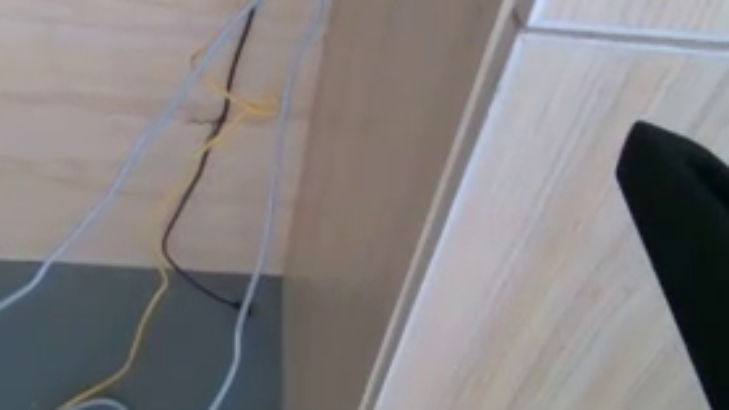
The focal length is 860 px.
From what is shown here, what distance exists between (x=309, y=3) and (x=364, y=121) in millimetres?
303

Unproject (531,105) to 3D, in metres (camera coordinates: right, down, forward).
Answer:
(0.071, -0.043, 0.403)

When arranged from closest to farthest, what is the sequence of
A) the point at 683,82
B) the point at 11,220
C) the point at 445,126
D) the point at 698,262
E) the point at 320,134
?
the point at 698,262
the point at 683,82
the point at 445,126
the point at 320,134
the point at 11,220

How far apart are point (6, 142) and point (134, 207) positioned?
0.626 feet

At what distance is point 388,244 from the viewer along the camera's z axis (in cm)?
57.3

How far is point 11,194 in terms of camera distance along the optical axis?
44.51 inches

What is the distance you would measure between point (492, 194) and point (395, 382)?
0.181m

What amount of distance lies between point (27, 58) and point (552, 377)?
694 mm

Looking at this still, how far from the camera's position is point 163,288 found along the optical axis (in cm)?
122.0

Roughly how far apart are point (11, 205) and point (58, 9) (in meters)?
0.331

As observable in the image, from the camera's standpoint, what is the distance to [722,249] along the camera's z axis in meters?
0.108

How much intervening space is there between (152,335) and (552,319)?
76.5 centimetres

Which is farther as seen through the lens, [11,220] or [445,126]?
[11,220]

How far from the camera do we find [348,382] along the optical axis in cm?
67.6

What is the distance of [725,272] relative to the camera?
108 millimetres

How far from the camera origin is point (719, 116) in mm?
416

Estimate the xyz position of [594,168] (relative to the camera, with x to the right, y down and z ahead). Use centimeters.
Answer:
(10.5, -1.6, 43.7)

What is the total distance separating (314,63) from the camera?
1004mm

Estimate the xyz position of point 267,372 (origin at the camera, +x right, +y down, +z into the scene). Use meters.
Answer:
(-0.130, 0.224, 1.176)

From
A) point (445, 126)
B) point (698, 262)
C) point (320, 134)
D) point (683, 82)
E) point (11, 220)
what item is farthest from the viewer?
point (11, 220)

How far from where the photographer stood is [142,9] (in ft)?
3.089

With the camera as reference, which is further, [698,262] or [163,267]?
[163,267]

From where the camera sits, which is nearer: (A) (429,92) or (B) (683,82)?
(B) (683,82)
